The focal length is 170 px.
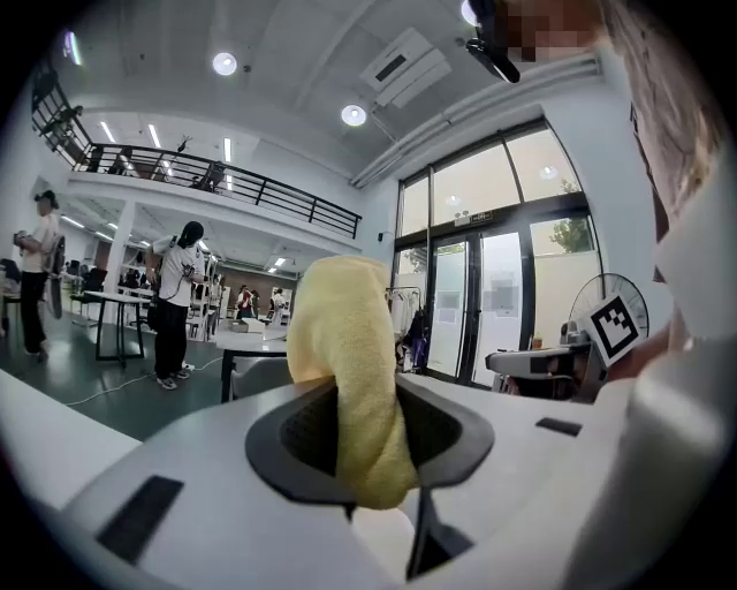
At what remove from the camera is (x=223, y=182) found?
2726 millimetres

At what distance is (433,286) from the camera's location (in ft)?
10.051

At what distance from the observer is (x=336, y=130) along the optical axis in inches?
146.51

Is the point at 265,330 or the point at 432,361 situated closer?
the point at 265,330

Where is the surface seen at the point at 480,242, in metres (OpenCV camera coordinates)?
(1.844, -0.771, 2.468)

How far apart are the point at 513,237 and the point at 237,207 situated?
15.598 feet

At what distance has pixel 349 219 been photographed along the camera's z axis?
4.716m

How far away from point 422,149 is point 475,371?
15.643ft

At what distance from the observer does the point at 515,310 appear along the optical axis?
1.946m

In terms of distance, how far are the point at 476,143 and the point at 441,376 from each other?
15.378 ft

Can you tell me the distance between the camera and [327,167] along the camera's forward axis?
4.267 meters

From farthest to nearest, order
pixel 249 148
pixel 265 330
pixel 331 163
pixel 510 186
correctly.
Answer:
pixel 331 163
pixel 249 148
pixel 510 186
pixel 265 330

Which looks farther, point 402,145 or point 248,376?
point 402,145

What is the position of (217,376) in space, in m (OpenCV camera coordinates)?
(-1.790, 1.031, 1.545)

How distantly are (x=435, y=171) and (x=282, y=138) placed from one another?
3923 millimetres

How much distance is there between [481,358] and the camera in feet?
7.167

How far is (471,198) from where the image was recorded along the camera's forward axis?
266.7 centimetres

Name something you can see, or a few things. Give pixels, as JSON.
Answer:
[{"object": "cloth", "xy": [346, 370]}]
